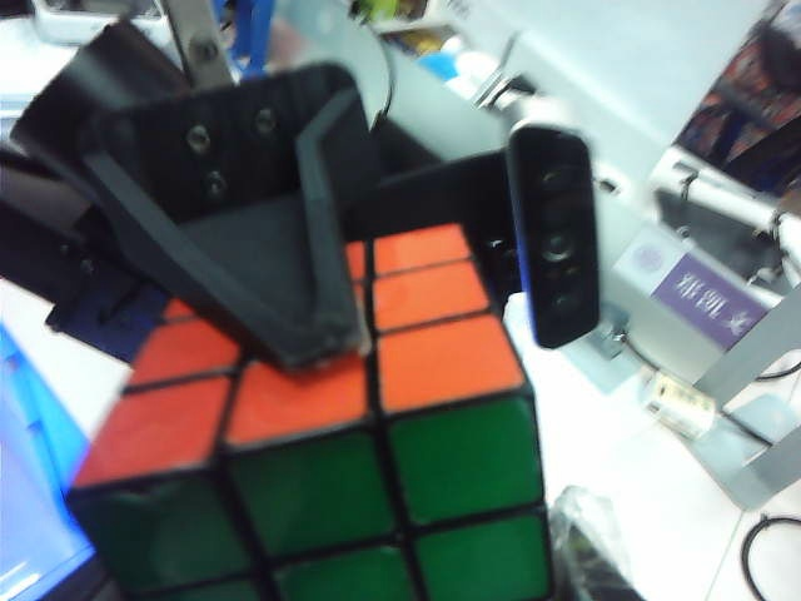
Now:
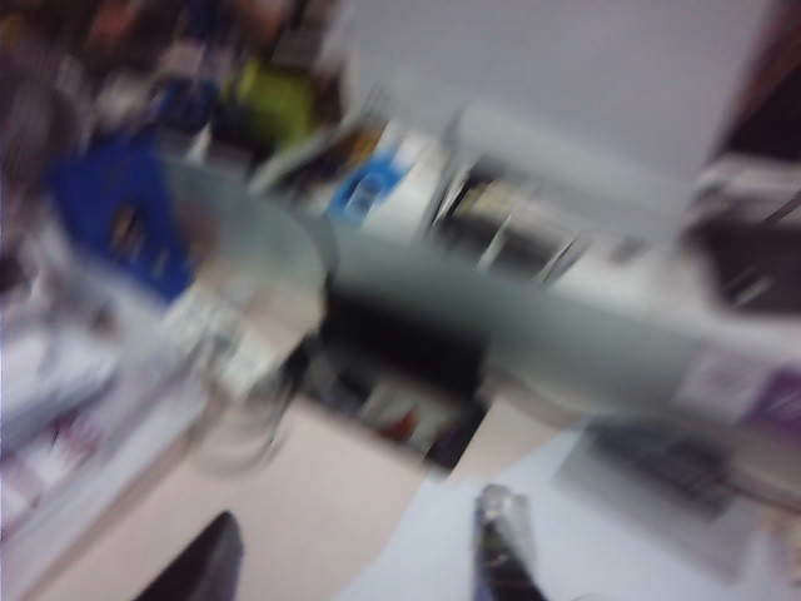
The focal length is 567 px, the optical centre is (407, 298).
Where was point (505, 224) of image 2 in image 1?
hidden
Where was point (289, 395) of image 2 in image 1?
hidden
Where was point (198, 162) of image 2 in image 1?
out of view
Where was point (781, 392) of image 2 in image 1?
[684, 273]
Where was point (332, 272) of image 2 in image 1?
[387, 114]
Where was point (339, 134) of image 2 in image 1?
[417, 26]
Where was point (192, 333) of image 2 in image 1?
hidden
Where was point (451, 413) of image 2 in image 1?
hidden
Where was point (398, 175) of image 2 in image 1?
[456, 72]
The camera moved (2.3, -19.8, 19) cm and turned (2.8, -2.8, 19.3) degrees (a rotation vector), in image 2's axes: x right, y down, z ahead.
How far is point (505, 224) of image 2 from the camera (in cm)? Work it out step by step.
Match in image 1: hidden, so can't triangulate
Estimated depth ≈ 70.8 cm
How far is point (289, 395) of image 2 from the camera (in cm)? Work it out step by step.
Match in image 1: hidden, so can't triangulate
Estimated depth ≈ 69.2 cm
